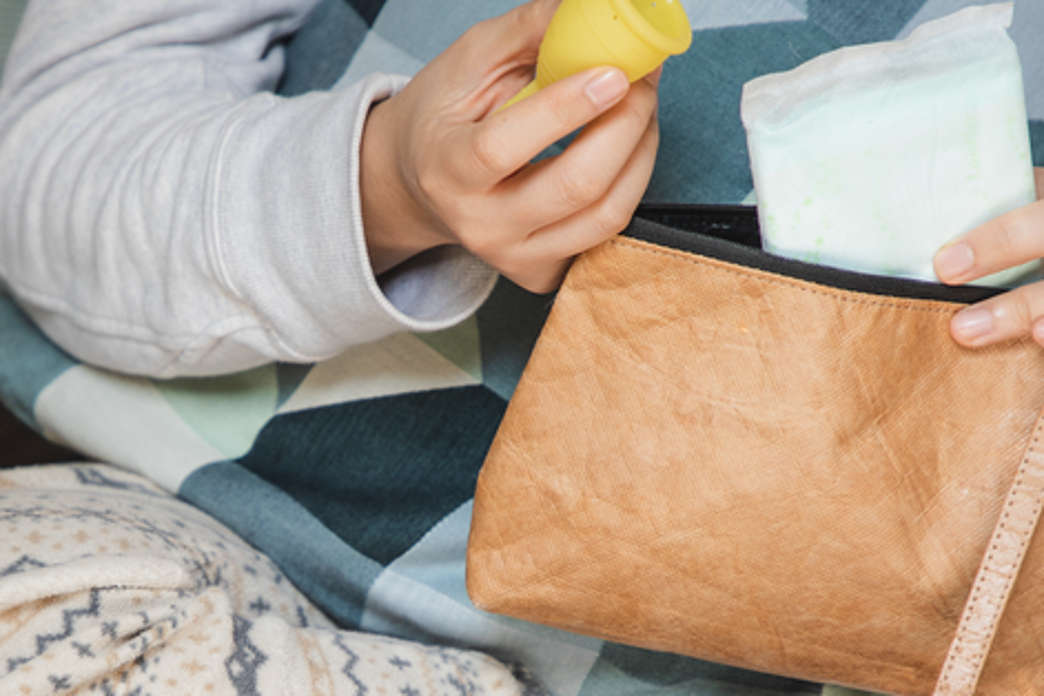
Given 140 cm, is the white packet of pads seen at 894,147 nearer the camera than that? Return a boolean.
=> true
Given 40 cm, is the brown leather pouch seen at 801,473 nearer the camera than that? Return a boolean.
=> false
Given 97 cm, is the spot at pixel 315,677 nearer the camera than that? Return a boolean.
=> true
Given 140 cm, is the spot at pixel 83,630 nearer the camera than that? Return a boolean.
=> true
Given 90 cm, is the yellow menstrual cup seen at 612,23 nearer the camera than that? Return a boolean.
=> true
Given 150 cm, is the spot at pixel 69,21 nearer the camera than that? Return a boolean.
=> true
